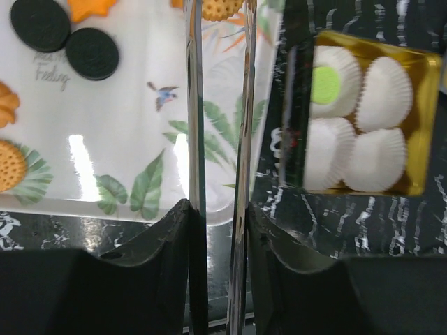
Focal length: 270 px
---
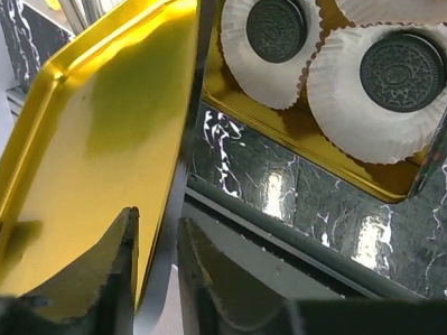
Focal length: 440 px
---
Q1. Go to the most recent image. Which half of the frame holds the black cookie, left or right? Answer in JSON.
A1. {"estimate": "right"}

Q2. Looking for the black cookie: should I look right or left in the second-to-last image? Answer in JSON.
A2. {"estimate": "left"}

